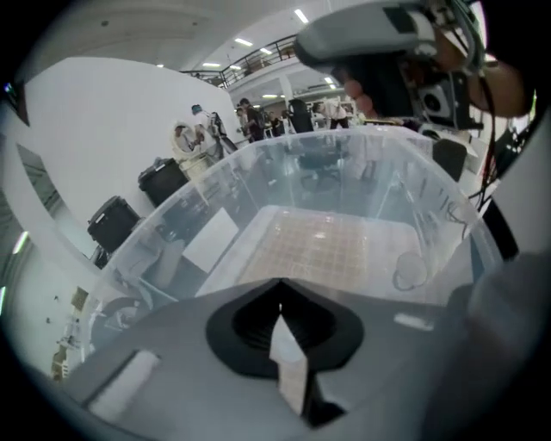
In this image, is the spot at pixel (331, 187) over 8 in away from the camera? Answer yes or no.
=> Yes
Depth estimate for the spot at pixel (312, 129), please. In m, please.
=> Around 1.197 m.
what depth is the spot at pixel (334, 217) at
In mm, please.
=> Depth: 470 mm.
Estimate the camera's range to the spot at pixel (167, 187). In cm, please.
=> 130.6 cm, roughly.
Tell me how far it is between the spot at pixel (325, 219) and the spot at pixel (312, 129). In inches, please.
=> Looks like 46.6 in.
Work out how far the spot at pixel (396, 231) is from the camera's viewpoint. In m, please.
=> 0.348 m or so.
